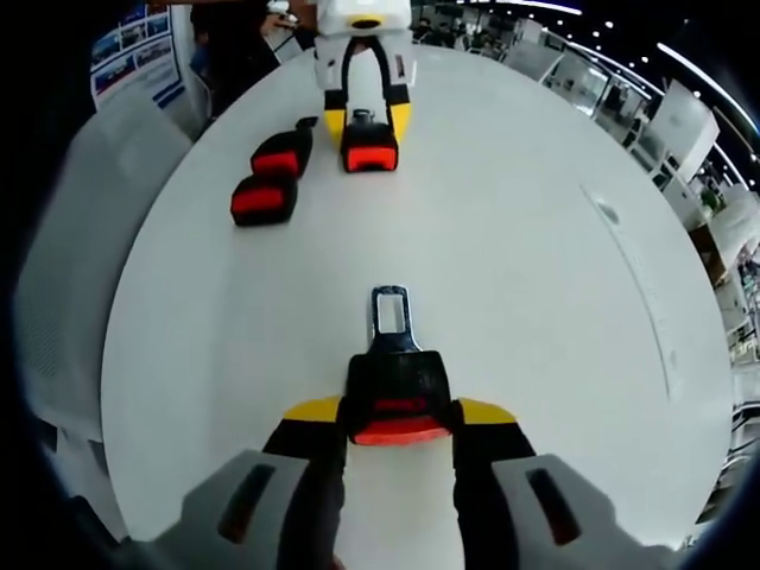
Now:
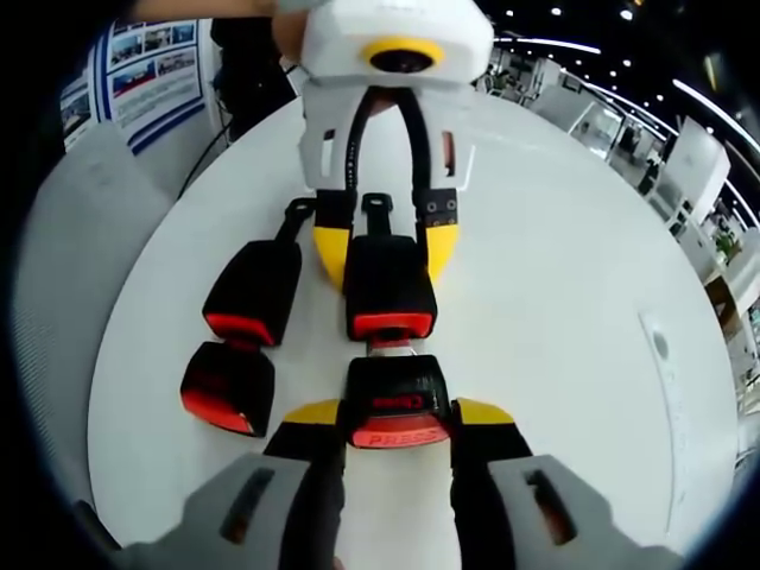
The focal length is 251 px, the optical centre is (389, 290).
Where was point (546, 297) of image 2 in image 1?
[488, 160]
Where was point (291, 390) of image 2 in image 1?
[309, 200]
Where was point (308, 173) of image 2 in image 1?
[320, 84]
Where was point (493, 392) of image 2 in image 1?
[448, 197]
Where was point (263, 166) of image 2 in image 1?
[268, 109]
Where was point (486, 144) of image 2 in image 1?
[449, 84]
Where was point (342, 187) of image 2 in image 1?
[340, 88]
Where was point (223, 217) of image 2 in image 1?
[245, 138]
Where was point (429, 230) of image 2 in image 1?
[393, 111]
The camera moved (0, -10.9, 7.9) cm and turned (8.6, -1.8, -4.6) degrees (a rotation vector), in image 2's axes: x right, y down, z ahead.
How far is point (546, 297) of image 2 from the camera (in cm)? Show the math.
Same point in image 1: (488, 160)
Lens distortion: too large to triangulate
Estimated depth ≈ 18.3 cm
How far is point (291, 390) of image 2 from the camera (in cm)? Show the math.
Same point in image 1: (309, 200)
Lens distortion: too large to triangulate
Estimated depth ≈ 12.9 cm
